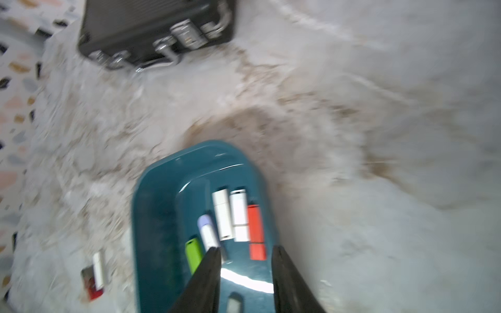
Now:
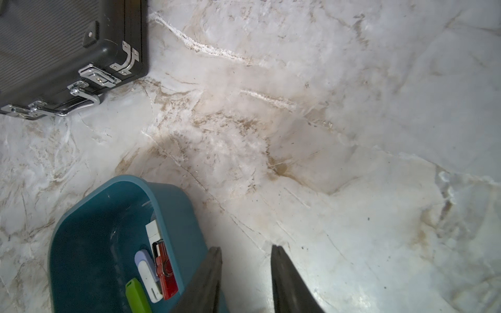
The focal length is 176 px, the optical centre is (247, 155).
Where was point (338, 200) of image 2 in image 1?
[450, 217]
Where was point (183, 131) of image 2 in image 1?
[264, 107]
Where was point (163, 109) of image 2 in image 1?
[244, 80]
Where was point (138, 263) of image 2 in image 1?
[202, 226]
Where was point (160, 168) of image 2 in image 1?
[233, 140]
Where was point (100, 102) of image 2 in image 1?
[177, 62]
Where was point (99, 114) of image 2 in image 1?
[174, 75]
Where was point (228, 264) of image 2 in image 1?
[296, 251]
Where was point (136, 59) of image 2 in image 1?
[229, 21]
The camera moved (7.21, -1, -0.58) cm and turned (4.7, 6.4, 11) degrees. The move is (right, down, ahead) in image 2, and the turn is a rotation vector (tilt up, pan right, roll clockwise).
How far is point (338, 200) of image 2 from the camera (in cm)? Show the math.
In image 1: (450, 217)
Lens distortion: small
Corrected for the turn = (450, 217) rotated by (-4.7, -6.4, -11) degrees = (421, 191)
Parallax in x = 421 - 338 = 83 px
Pixels from centre = 421 - 247 = 174 px
Depth = (focal length * move right - pixels from centre * move ahead) / parallax = (176 * 7.21 - 174 * (-0.58)) / 83 = (1268.96 - (-100.92)) / 83 = 1369.88 / 83 = 16.5 cm
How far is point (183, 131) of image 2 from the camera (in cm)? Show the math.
In image 1: (264, 107)
Lens distortion: small
Corrected for the turn = (264, 107) rotated by (-4.7, -6.4, -11) degrees = (236, 122)
Parallax in x = 236 - 183 = 53 px
Pixels from centre = 236 - 247 = -11 px
Depth = (focal length * move right - pixels from centre * move ahead) / parallax = (176 * 7.21 - (-11) * (-0.58)) / 53 = (1268.96 - 6.38) / 53 = 1262.58 / 53 = 23.8 cm
